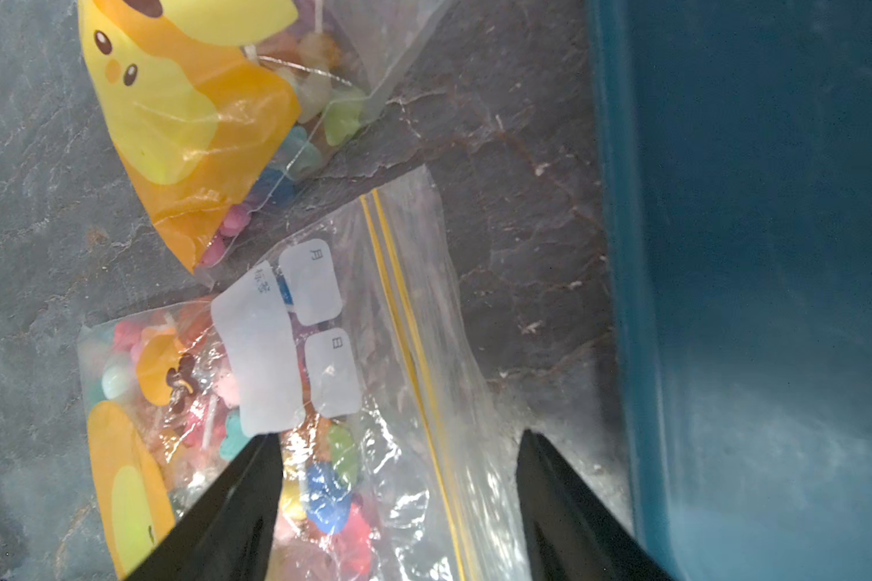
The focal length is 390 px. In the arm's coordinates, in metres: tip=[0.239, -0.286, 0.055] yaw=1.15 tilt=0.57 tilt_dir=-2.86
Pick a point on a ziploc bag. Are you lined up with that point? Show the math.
Ziploc bag: pixel (327, 355)
Going straight down, the gripper lands at: (441, 387)
Gap right in the image ~ -0.042 m
Gap up in the image ~ 0.008 m
Image right, in the arm's axes = (cos(yaw), sin(yaw)) = (cos(1.15), sin(1.15)) = (0.408, 0.913)
Image up, in the arm's axes = (-sin(yaw), cos(yaw)) = (-0.913, 0.408)
Move = gap right * image right + gap up * image up = -0.042 * (0.408, 0.913) + 0.008 * (-0.913, 0.408) = (-0.024, -0.035) m
New position = tip + move = (0.239, -0.286) + (-0.024, -0.035) = (0.215, -0.321) m
Length of the move = sqrt((-0.024)**2 + (-0.035)**2) = 0.042 m
Lined up (within 0.02 m)? 0.042 >= 0.02, so no
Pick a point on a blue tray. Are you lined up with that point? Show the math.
Blue tray: pixel (767, 12)
Going straight down, the gripper lands at: (441, 387)
Gap right in the image ~ 0.085 m
Gap up in the image ~ 0.102 m
Image right, in the arm's axes = (cos(yaw), sin(yaw)) = (cos(1.15), sin(1.15)) = (0.408, 0.913)
Image up, in the arm's axes = (-sin(yaw), cos(yaw)) = (-0.913, 0.408)
Move = gap right * image right + gap up * image up = 0.085 * (0.408, 0.913) + 0.102 * (-0.913, 0.408) = (-0.058, 0.119) m
New position = tip + move = (0.239, -0.286) + (-0.058, 0.119) = (0.181, -0.167) m
Length of the move = sqrt((-0.058)**2 + 0.119**2) = 0.132 m
Lined up (within 0.02 m)? 0.132 >= 0.02, so no
